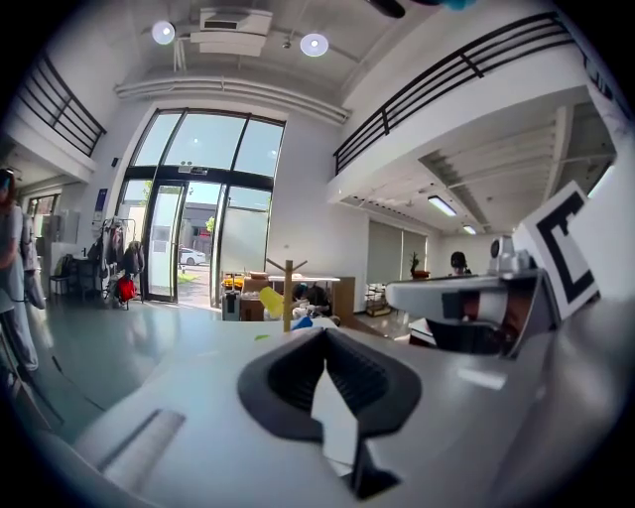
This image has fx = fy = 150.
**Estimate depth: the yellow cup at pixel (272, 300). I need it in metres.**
0.414 m

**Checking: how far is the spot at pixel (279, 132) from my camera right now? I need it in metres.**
2.999 m

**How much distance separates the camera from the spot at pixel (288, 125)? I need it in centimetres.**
288.5 cm

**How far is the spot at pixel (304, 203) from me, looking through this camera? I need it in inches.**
120.1 in

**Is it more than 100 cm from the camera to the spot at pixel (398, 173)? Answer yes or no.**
Yes

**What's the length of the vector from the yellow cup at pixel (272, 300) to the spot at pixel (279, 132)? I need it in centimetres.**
414.9 cm

